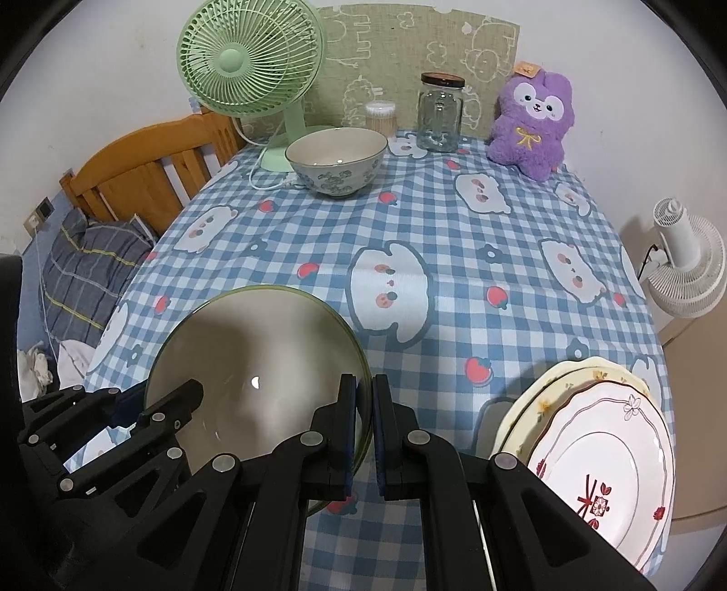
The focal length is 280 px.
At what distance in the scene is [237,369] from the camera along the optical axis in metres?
0.16

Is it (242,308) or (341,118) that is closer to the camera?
(242,308)

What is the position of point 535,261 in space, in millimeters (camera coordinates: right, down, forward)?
(199, -59, 272)

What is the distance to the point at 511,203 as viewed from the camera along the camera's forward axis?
1.085 ft

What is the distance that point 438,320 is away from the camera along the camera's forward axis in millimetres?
237

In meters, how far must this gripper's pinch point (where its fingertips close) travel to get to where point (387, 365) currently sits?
0.09

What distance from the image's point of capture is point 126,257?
63.0cm

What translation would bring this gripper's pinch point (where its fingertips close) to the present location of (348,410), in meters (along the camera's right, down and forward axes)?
(-0.005, -0.004, -0.039)

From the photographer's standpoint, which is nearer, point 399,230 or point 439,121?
point 399,230

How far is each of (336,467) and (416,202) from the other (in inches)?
12.89

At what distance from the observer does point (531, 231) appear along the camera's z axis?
0.982 feet

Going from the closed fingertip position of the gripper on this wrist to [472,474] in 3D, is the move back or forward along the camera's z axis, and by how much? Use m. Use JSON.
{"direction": "back", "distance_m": 0.065}

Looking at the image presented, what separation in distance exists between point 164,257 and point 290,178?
0.715 feet

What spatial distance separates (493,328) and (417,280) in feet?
0.28

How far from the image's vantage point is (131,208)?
0.68m

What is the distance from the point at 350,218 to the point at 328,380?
8.87 inches

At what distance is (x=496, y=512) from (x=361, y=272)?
9.37 inches

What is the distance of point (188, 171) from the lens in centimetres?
56.9

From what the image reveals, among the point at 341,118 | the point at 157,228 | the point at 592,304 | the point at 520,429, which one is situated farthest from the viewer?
the point at 157,228

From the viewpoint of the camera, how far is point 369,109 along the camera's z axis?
388 millimetres

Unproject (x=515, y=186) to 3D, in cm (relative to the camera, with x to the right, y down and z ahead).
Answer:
(23.7, -19.4, 35.2)

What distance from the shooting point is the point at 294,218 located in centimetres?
32.2

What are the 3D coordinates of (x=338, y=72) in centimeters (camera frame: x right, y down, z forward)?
(-4.2, -45.1, 38.2)

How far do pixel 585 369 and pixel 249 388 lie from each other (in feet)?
0.79

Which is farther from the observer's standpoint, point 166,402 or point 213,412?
point 213,412

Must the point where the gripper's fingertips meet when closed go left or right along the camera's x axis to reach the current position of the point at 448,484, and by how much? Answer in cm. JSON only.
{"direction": "right", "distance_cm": 2.0}

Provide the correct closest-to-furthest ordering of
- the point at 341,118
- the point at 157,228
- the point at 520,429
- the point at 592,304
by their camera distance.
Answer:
the point at 520,429, the point at 592,304, the point at 341,118, the point at 157,228
